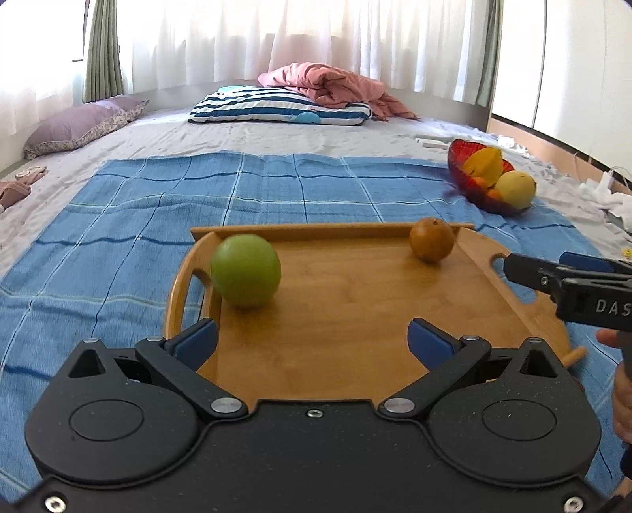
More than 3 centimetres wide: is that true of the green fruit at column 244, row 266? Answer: yep
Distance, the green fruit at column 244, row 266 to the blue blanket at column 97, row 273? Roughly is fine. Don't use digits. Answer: nineteen centimetres
